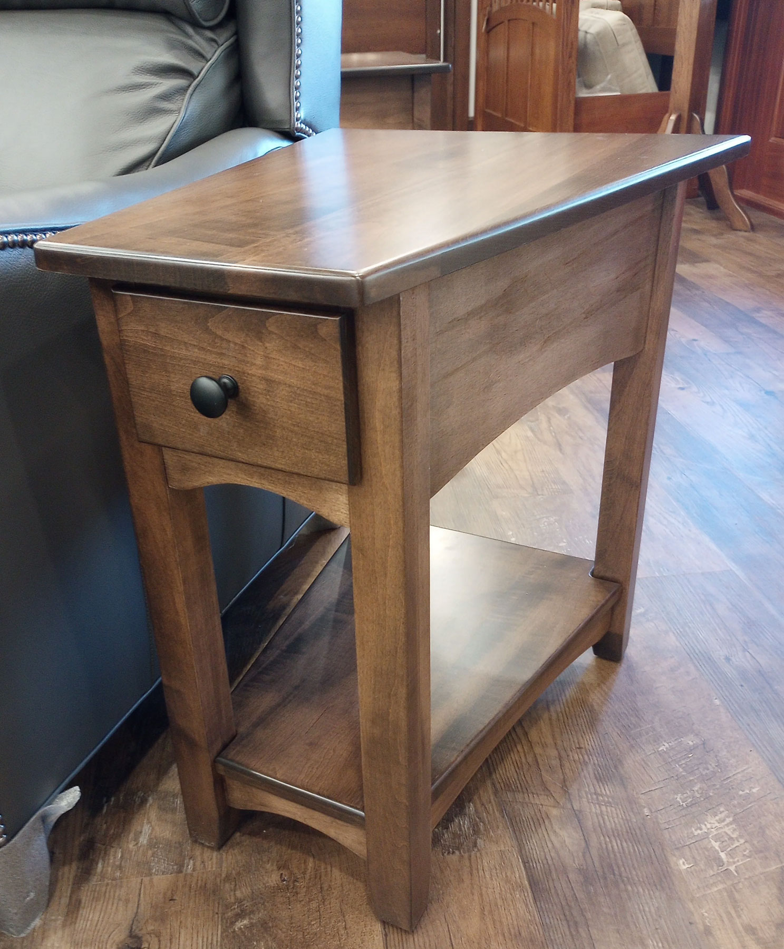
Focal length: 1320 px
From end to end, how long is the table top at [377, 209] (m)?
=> 0.62 meters
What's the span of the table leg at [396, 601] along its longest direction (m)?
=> 0.54 meters
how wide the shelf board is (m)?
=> 0.30 meters
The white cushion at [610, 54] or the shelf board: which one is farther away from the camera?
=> The white cushion
